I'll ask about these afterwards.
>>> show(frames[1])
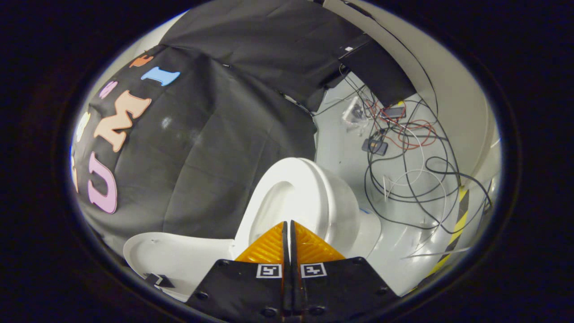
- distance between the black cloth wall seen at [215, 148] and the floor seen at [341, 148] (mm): 620
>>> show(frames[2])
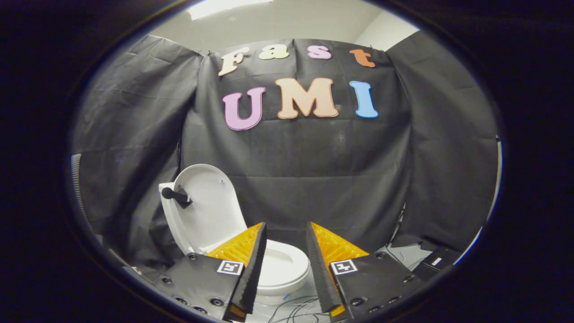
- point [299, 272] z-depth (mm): 340
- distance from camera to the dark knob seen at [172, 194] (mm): 370
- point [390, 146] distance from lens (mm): 744
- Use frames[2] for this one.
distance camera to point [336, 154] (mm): 778
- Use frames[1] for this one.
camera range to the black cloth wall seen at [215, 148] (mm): 666
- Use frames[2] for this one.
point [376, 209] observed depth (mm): 759
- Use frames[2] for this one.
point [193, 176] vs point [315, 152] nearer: point [193, 176]
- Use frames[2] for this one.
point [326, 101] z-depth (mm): 733
